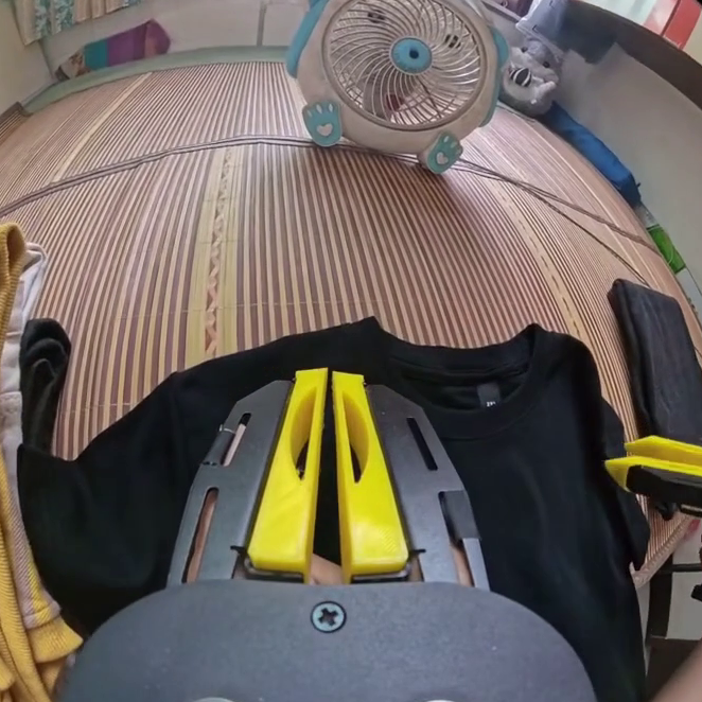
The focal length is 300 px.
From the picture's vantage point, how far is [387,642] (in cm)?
3.7

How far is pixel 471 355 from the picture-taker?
0.266m

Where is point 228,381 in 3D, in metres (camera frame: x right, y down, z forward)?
(-0.087, 0.020, 0.200)

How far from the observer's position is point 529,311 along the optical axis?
1.108ft

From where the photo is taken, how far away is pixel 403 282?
30.5 centimetres

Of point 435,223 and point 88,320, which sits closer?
point 88,320

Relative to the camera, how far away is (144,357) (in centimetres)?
20.6

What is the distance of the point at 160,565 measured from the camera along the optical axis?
13.2 centimetres

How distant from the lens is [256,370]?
0.698 ft

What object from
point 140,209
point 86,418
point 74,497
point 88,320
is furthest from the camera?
point 140,209

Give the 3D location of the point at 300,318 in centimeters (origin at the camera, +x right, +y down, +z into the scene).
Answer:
(-4.3, -2.9, 25.7)

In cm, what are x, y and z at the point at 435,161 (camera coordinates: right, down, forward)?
(13.2, -29.5, 40.9)

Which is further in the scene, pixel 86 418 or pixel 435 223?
pixel 435 223

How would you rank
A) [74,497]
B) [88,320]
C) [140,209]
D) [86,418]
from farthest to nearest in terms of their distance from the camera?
[140,209]
[88,320]
[86,418]
[74,497]

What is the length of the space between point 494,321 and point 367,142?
32.1cm

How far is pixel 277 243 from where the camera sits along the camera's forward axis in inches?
11.40

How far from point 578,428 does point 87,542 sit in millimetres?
448

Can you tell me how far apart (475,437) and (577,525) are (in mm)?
161

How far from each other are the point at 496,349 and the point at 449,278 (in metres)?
0.099

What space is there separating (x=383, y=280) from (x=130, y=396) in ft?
0.826

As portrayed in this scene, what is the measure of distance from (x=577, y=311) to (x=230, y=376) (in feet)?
1.501

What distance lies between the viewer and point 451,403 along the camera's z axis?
9.66 inches

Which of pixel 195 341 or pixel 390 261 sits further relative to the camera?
pixel 390 261
